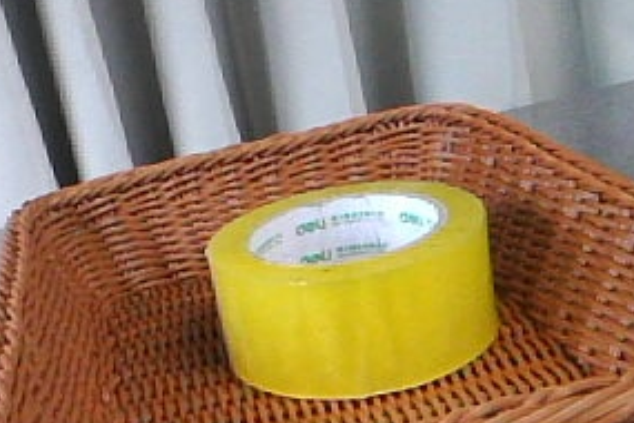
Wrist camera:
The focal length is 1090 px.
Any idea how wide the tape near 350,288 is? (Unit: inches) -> 4.0 inches or so.
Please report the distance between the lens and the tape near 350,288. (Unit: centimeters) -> I'd say 37.5 centimeters.
